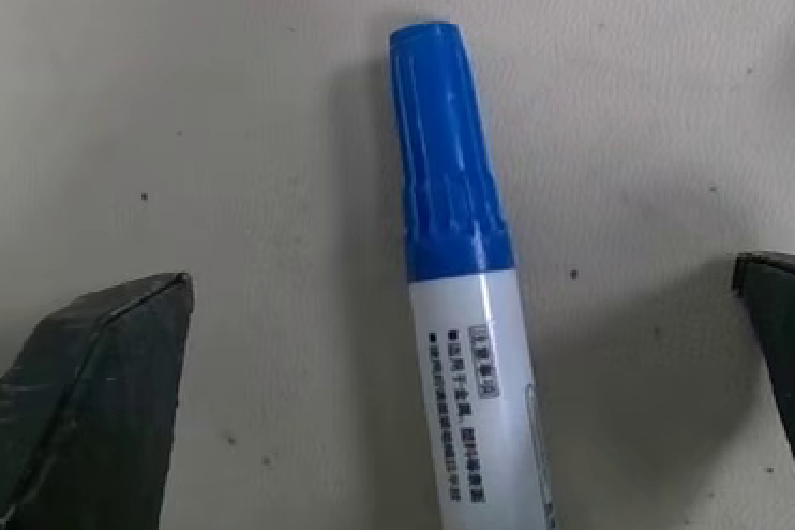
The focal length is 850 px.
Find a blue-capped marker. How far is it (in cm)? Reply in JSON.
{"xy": [472, 389], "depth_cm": 9.7}
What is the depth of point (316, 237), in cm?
11.6
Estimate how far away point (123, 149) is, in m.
0.124
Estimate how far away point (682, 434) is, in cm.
10.4
